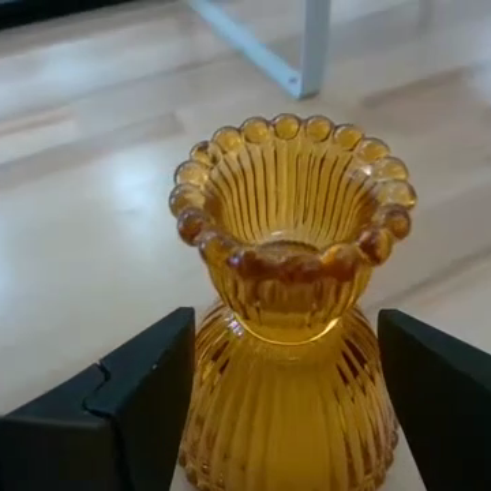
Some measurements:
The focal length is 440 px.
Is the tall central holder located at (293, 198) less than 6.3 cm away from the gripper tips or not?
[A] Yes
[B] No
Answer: [A] Yes
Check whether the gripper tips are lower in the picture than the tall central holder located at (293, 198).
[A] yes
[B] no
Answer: [A] yes
